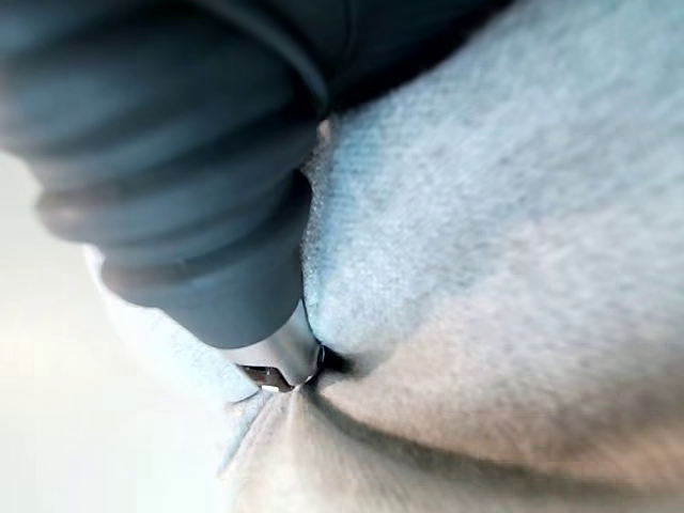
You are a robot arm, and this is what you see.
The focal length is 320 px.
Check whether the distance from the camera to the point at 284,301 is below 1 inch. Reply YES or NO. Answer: NO.
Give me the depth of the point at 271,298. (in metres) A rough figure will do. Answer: Approximately 0.07 metres.
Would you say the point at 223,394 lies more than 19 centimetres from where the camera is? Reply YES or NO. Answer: NO.
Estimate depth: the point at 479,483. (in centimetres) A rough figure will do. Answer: I'd say 6 centimetres.
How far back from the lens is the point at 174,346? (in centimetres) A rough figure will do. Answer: It's 10 centimetres away.
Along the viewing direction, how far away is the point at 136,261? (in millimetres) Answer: It's roughly 56 millimetres from the lens.
